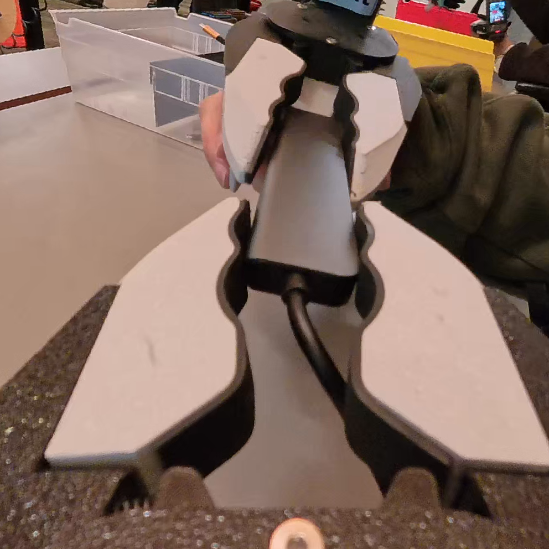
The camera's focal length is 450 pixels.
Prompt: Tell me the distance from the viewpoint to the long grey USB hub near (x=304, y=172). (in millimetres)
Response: 136 millimetres

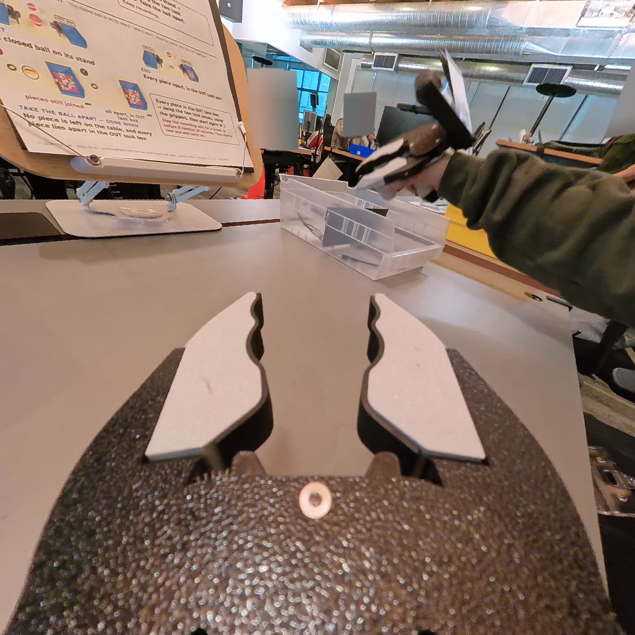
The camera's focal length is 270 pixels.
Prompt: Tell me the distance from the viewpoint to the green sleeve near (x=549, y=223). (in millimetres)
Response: 347 millimetres

